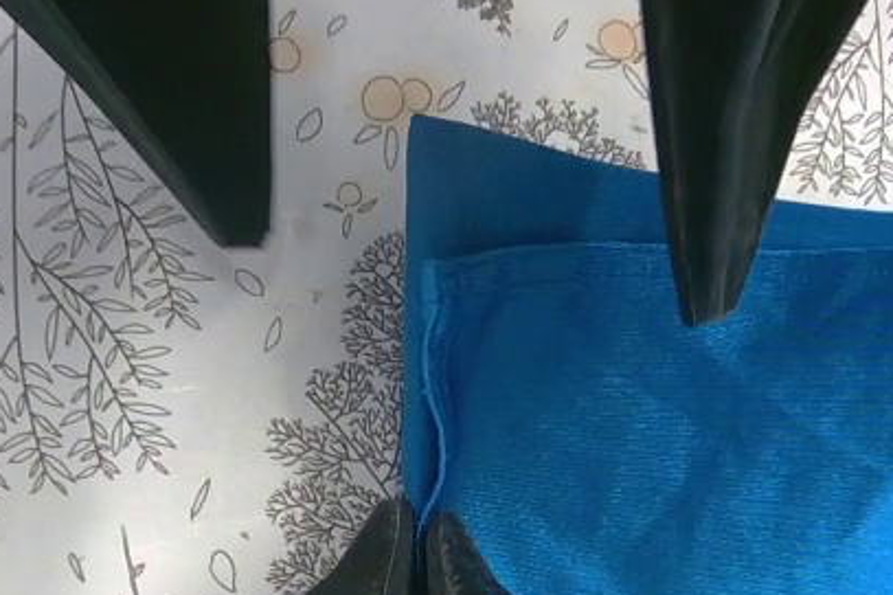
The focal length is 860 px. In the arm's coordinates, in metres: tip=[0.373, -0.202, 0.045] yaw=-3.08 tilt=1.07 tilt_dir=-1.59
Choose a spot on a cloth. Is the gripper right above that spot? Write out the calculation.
Cloth: pixel (876, 475)
Where the gripper would land: (401, 535)
Gap right in the image ≈ 0.105 m
Gap up in the image ≈ 0.015 m
Image right, in the arm's axes = (cos(yaw), sin(yaw)) = (cos(-3.08), sin(-3.08)) = (-0.998, -0.062)
Image up, in the arm's axes = (-sin(yaw), cos(yaw)) = (0.062, -0.998)
Move = gap right × image right + gap up × image up = 0.105 × (-0.998, -0.062) + 0.015 × (0.062, -0.998) = (-0.104, -0.021) m
Goal = tip + move = (0.373, -0.202) + (-0.104, -0.021) = (0.269, -0.223) m
Distance to move = √((-0.104)² + (-0.021)²) = 0.106 m
Lined up (within 0.02 m)? 0.106 ≥ 0.02, so no
